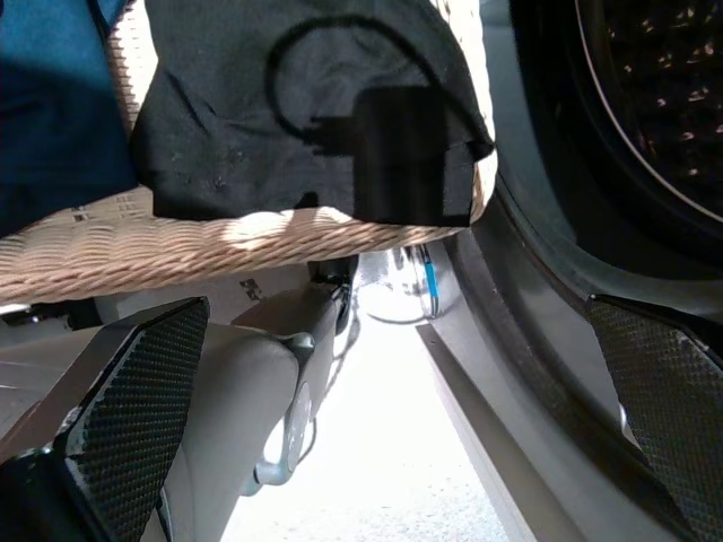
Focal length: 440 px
How far apart, point to point, are the black garment @ <306, 101> and the surface at <127, 192>? Approx. 10.8cm
Please verify whether the lens is less than 10cm from the black garment @ <306, 101>. No
What's nearer the camera in this picture, the surface at <127, 192> or the surface at <105, 390>? The surface at <105, 390>
What depth would a depth sensor at the camera report for the surface at <299, 208>? Approx. 22.9cm
